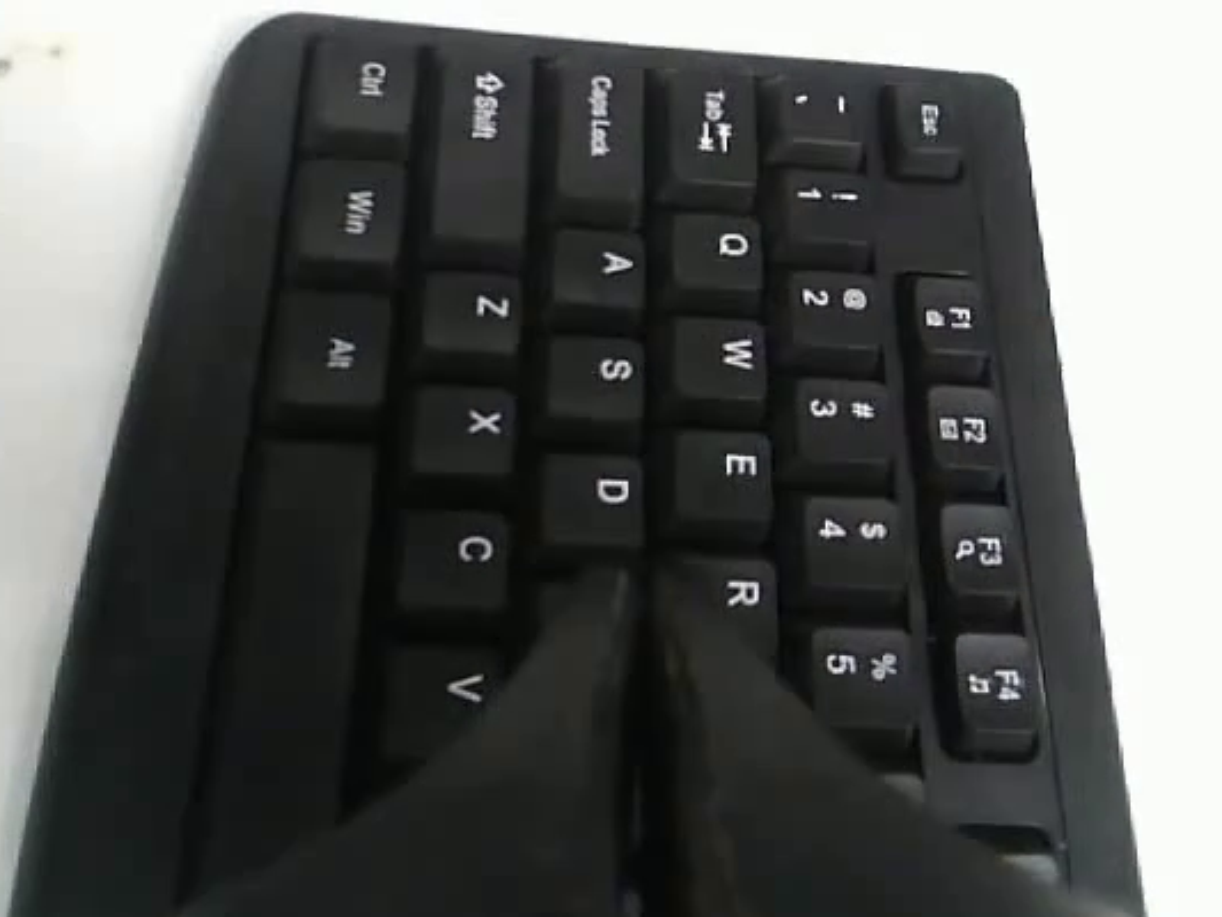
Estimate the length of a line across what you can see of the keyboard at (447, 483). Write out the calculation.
Real span ≈ 14.5 cm
Edge pixels: (102, 505), (1070, 445)
Span in pixels = sqrt((1070 - 102)^2 + (505 - 445)^2) = 970 px
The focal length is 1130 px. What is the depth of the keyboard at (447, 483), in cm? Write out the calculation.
Distance from the camera = focal length * real span / span in pixels = 1130 * 14.5 / 970 = 16.9 cm
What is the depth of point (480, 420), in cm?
16.5
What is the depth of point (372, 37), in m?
0.194
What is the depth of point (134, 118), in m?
0.198
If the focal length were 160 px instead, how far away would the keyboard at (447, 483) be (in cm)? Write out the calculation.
Distance from the camera = focal length * real span / span in pixels = 160 * 14.5 / 970 = 2.4 cm
